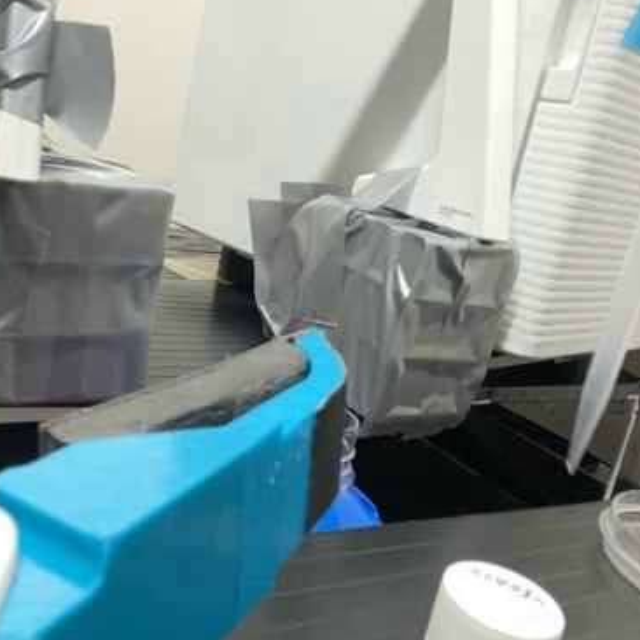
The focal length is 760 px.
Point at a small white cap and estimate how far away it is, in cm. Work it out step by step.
Location: (495, 616)
Edges: (429, 615), (563, 615)
Apparent size = 563 - 429 = 134 px
Physical size ~ 4.2 cm
Distance from the camera = focal length * physical size / apparent size = 760 * 4.2 / 134 = 23.8 cm
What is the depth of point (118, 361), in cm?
39.4
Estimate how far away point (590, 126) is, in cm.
46.7
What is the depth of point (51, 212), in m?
0.36
